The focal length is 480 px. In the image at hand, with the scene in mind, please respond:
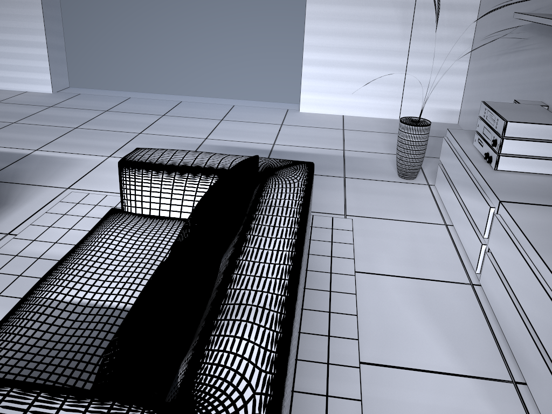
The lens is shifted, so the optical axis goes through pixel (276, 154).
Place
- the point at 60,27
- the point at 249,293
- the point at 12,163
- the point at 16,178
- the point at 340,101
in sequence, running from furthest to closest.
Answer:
the point at 60,27 > the point at 340,101 > the point at 12,163 > the point at 16,178 > the point at 249,293

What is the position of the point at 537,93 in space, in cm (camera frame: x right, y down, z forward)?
(173, -40, 314)

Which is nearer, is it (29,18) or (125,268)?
(125,268)

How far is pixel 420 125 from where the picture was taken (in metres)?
3.29

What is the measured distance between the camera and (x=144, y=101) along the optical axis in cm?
530

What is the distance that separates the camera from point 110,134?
4.18m

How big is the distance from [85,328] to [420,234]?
191 cm

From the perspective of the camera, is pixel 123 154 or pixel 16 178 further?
pixel 123 154

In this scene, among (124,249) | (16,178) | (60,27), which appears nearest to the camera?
(124,249)

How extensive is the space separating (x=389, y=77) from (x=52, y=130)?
3282 millimetres

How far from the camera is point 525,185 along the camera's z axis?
7.67ft

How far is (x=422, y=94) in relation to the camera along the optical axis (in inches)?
194

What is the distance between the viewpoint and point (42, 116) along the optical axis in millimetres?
4584

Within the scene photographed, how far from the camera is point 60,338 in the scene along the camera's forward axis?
1442mm

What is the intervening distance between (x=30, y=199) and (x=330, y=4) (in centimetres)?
326

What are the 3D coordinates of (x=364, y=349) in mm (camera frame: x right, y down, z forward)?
(349, 768, 1867)

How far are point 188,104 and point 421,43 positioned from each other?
8.32 feet

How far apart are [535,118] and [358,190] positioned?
121cm

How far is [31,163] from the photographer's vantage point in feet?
11.4

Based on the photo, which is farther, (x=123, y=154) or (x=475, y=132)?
(x=123, y=154)

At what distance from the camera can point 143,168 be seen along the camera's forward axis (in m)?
2.13

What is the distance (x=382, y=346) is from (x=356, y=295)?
1.07ft

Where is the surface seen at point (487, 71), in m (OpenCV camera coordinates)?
(1.86, -0.72, 4.18)
